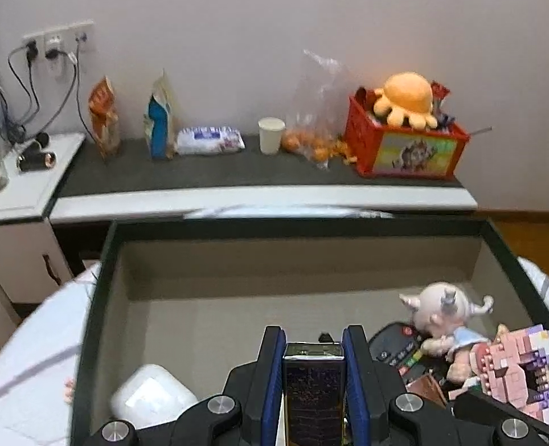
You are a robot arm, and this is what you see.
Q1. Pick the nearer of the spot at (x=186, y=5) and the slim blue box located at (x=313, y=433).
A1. the slim blue box located at (x=313, y=433)

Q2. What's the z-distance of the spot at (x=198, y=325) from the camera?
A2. around 22.0 cm

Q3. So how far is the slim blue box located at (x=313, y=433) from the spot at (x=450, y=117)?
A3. around 109.3 cm

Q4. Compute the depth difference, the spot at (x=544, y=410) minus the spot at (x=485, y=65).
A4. around -87.9 cm

